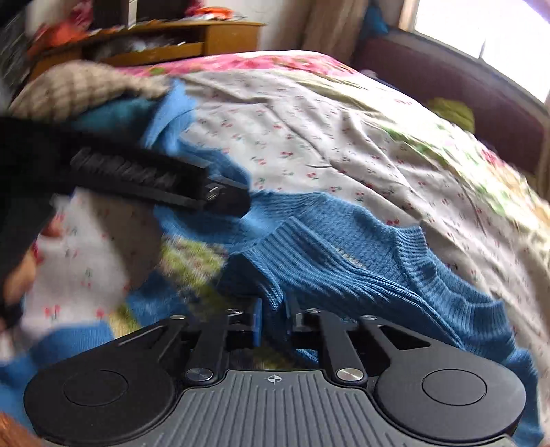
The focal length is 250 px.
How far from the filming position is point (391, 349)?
0.063 m

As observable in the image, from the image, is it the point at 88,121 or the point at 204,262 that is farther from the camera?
the point at 88,121

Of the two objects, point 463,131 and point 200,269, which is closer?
point 200,269

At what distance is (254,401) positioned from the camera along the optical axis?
1.83 inches

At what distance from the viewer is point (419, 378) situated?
0.048 metres

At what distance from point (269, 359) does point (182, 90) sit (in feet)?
1.148

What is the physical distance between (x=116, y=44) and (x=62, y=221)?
114.3 centimetres

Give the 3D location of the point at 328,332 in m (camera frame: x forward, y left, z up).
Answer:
(0.080, -0.018, -0.032)

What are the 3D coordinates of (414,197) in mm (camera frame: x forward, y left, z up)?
(273, -166, 48)

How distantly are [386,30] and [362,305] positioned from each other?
2.361 meters

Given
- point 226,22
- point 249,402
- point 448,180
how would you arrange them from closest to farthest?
point 249,402 < point 448,180 < point 226,22

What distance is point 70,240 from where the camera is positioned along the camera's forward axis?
0.169 metres

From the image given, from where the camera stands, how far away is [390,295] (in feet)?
0.519

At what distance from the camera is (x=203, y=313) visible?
0.157 meters

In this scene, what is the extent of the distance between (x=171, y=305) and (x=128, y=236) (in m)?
0.084

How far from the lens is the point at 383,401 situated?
0.043m

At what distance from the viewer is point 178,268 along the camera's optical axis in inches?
6.75

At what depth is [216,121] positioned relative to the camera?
319 millimetres

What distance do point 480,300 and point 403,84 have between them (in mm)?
2003

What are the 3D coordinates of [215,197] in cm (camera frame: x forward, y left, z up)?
(12.3, 2.9, 2.0)

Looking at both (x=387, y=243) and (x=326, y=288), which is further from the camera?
(x=387, y=243)

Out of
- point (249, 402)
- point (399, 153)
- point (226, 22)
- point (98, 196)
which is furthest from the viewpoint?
point (226, 22)

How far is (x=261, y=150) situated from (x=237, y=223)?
0.468 feet
